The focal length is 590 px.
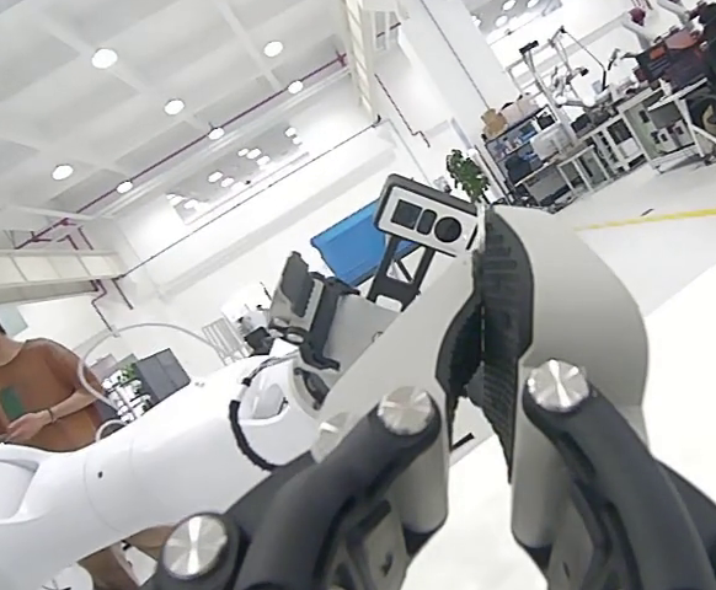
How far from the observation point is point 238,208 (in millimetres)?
6375

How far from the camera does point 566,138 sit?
19.164 ft

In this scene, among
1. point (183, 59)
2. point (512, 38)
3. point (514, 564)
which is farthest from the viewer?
point (512, 38)

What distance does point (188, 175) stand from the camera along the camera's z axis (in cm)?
650.1

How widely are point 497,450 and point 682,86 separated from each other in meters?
4.837

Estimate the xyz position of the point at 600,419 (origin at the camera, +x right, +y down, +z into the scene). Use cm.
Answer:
(3.3, 1.7, 7.7)

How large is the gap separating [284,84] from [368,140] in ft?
3.715

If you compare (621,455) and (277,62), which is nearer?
(621,455)

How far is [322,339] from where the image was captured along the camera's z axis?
1.058 feet

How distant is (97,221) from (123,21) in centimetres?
255.1

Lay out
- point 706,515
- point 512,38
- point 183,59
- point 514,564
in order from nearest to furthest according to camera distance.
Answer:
point 706,515 → point 514,564 → point 183,59 → point 512,38

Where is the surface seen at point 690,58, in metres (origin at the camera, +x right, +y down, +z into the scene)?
(2.614, -1.880, 4.171)

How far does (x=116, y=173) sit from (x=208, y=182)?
919 mm

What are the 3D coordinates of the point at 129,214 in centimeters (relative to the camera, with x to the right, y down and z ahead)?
(-239.2, -88.6, 648.5)

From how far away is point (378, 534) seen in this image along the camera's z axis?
0.264 ft

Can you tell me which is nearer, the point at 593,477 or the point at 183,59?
the point at 593,477

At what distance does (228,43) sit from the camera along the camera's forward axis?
5.425 metres

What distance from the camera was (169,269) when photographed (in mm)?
6323

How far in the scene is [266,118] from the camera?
6.482 metres

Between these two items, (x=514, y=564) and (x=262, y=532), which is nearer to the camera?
(x=262, y=532)

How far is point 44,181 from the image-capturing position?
5816 mm

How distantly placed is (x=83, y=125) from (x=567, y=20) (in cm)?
487.5

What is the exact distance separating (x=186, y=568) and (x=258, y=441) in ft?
1.016
